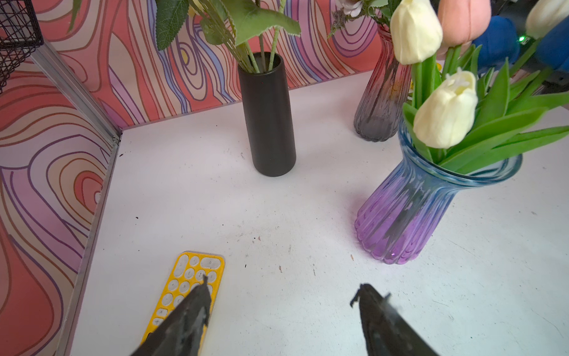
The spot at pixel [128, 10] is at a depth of 17.5 in.
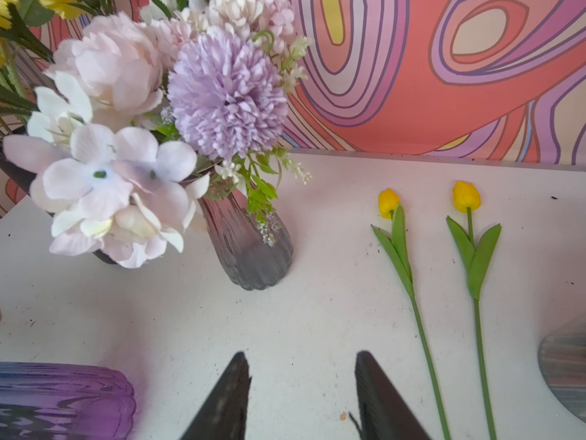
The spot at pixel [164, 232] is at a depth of 5.5 in.
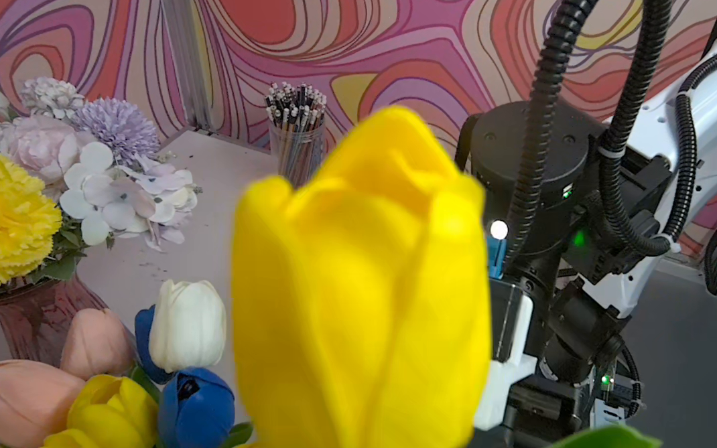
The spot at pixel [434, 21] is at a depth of 27.0 in.
